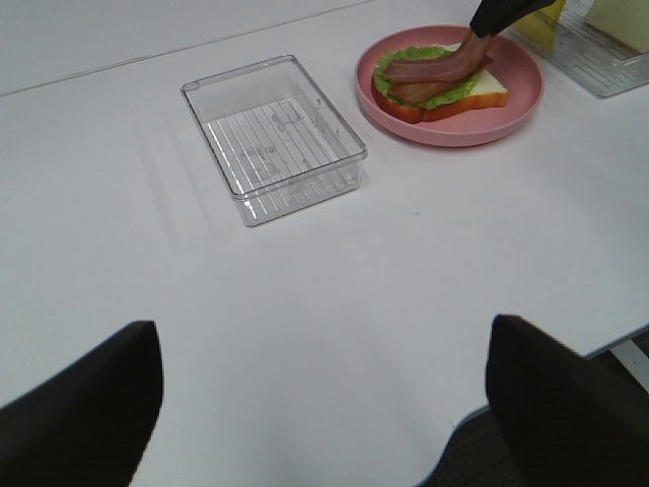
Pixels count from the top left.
What distance separates point <81, 198> from the camera, in centimetres? Number only.
50.5

does the camera sit more than 80 centimeters from point <463, 411>
no

Tell me the distance from the viewpoint to point <386, 107>. (in centimetres) Number only.
55.9

Give me the depth of point <449, 258>. (in centimetres) Number only.
44.0

